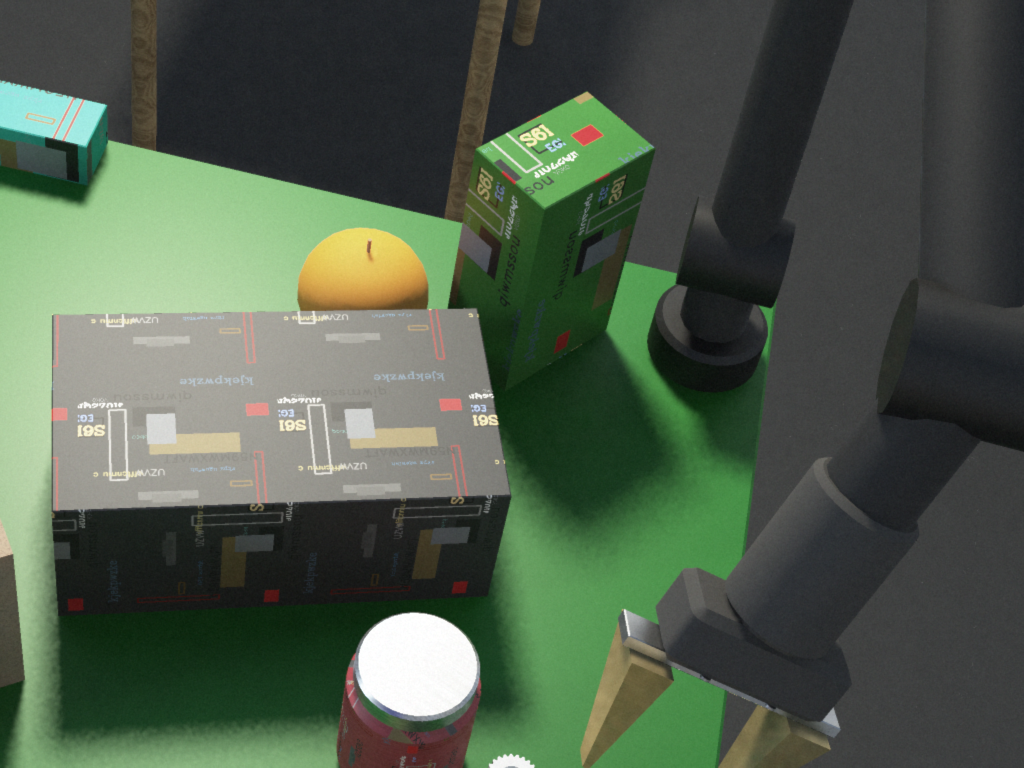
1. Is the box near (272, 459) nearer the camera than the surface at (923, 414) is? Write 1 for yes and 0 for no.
0
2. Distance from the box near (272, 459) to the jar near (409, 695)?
I'd say 0.158m.
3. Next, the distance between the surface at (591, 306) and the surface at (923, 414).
Roughly 0.488m in a straight line.
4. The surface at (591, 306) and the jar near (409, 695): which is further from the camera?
That's the surface at (591, 306).
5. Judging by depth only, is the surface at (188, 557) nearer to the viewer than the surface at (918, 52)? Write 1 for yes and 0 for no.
1
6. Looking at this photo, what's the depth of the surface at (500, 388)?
1.224m, roughly.
